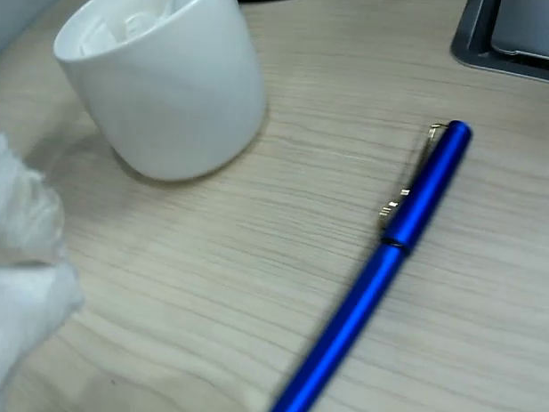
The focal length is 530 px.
Euclidean the mug at <167, 81>–the pen at <385, 260>: 10 cm
camera-to-surface at <6, 90> distance: 39 cm
closest to lens, the mug at <167, 81> or the surface at <526, 375>: the surface at <526, 375>
the surface at <305, 317> distance from lens: 18 cm
d(the surface at <504, 278>, the surface at <359, 175>): 7 cm
camera range to the surface at <359, 175>: 21 cm
